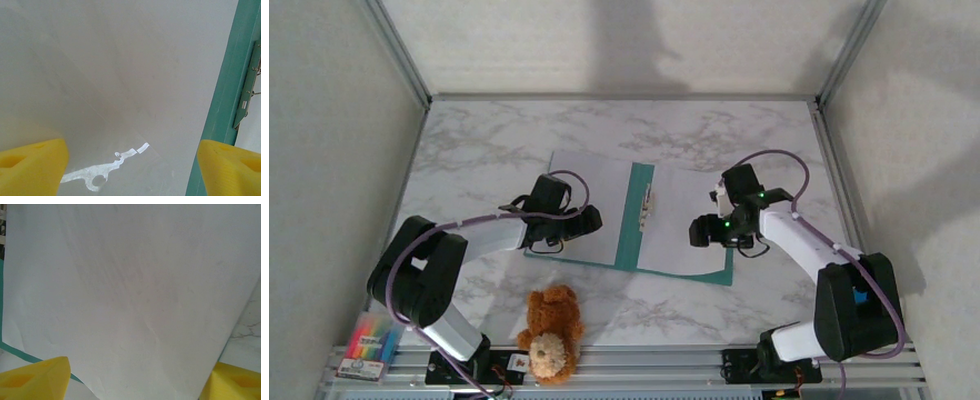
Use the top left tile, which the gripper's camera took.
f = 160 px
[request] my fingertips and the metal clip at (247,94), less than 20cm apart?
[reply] yes
